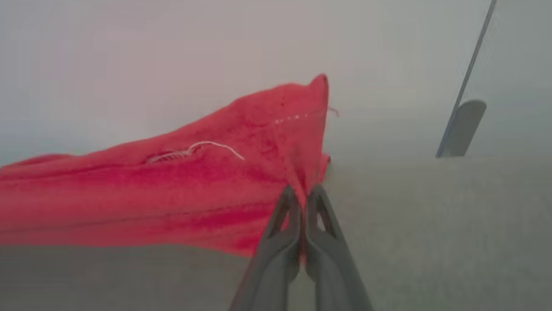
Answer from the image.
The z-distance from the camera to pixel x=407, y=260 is 21.7 centimetres.
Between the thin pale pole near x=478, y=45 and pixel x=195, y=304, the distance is 39.4 centimetres.
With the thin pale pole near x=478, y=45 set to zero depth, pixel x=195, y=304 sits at -10.8 centimetres.
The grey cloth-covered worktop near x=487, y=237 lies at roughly 22.0 centimetres from the camera.
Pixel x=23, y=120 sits 42.1 centimetres from the camera.
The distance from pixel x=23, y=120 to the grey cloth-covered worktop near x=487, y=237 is 56.2 centimetres.
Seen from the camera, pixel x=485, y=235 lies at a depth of 22.2 centimetres.
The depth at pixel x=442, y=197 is 25.1 centimetres.
